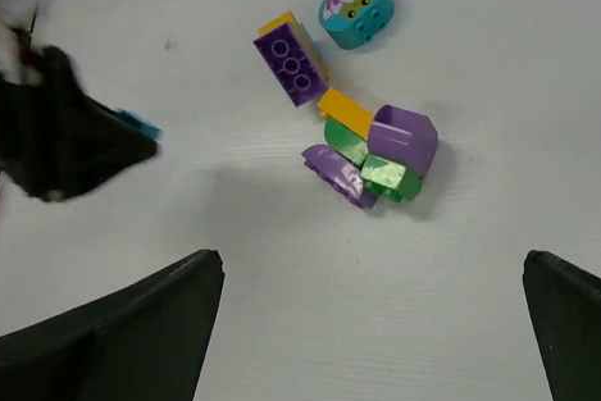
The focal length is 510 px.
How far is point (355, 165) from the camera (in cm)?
37.9
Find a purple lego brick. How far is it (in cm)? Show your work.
Location: (324, 160)
Edges: (309, 147), (375, 202)
Apparent size = √((375 - 309)² + (202 - 147)²) = 86 px
Actual size ≈ 6.6 cm
Distance from the camera = focal length · actual size / apparent size = 510 · 6.6 / 86 = 39.1 cm
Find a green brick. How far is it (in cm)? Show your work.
Location: (387, 178)
Edges: (383, 195), (397, 163)
Apparent size = √((397 - 383)² + (195 - 163)²) = 35 px
Actual size ≈ 2.5 cm
Distance from the camera = focal length · actual size / apparent size = 510 · 2.5 / 35 = 36.4 cm
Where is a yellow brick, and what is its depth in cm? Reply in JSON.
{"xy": [336, 105], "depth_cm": 39.3}
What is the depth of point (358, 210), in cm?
40.1
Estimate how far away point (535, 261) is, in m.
0.140
